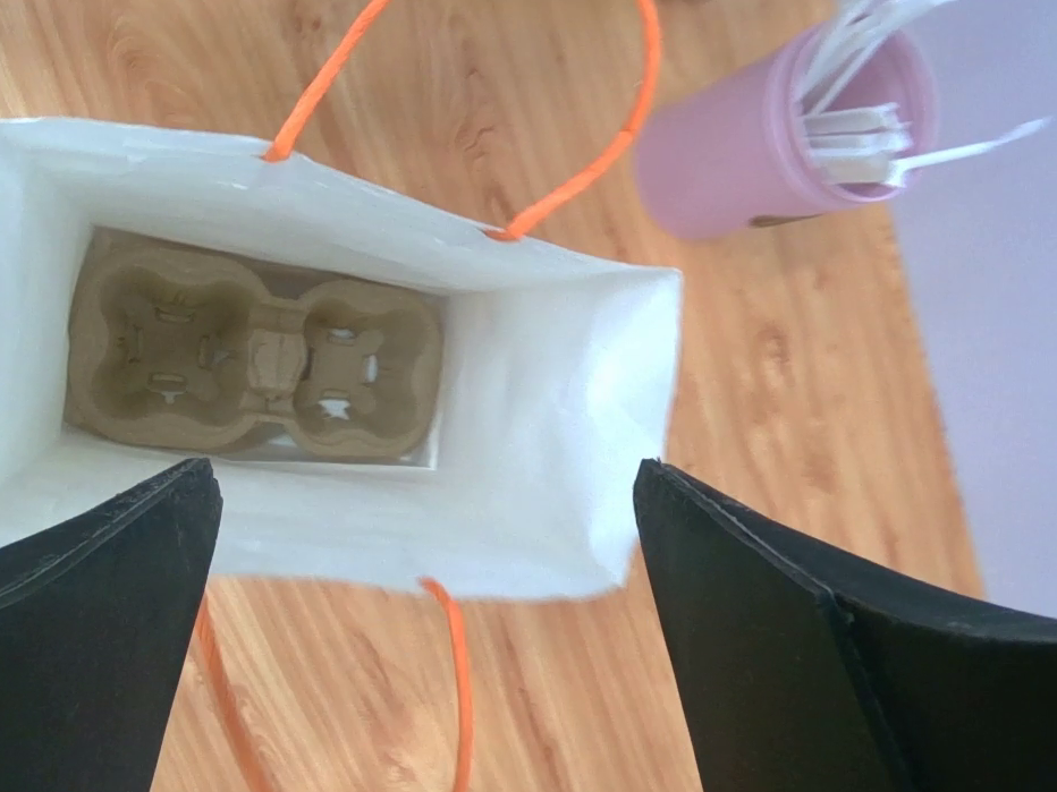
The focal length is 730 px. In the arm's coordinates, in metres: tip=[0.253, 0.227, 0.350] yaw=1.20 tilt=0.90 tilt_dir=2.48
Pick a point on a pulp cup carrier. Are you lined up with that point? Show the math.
Pulp cup carrier: pixel (252, 366)
Where the gripper would land if it went straight down: (271, 405)
Offset right in the picture ≈ -0.011 m
Offset up in the picture ≈ 0.022 m
Picture right, in the arm's axes = (cos(yaw), sin(yaw)) = (cos(1.20), sin(1.20)) = (0.362, 0.932)
Picture up, in the arm's axes = (-sin(yaw), cos(yaw)) = (-0.932, 0.362)
Move = offset right × picture right + offset up × picture up = -0.011 × (0.362, 0.932) + 0.022 × (-0.932, 0.362) = (-0.024, -0.002) m
New position = tip + move = (0.253, 0.227) + (-0.024, -0.002) = (0.229, 0.225) m
Length of the move = √((-0.024)² + (-0.002)²) = 0.024 m
Lined up (within 0.02 m)? 0.024 ≥ 0.02, so no
